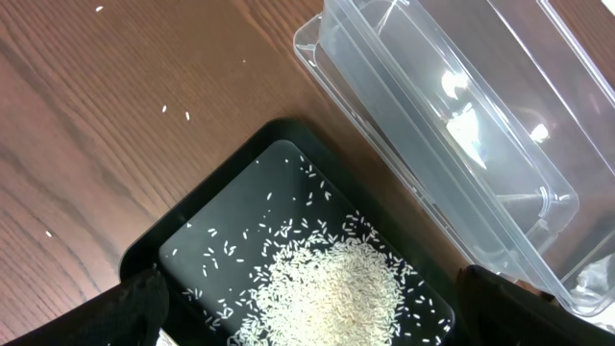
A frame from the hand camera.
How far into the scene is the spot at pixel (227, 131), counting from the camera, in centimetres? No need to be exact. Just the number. 29
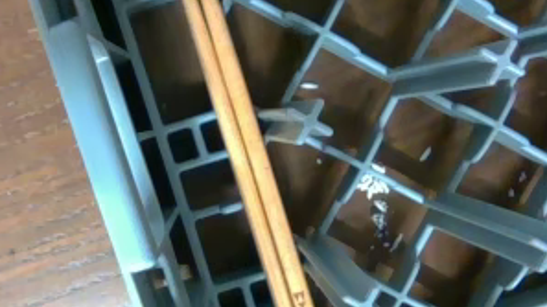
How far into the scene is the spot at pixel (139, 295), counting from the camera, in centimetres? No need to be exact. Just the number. 15
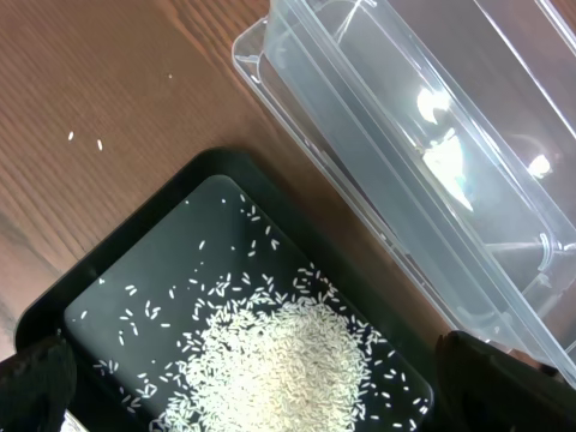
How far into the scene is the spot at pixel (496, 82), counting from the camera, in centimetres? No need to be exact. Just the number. 37
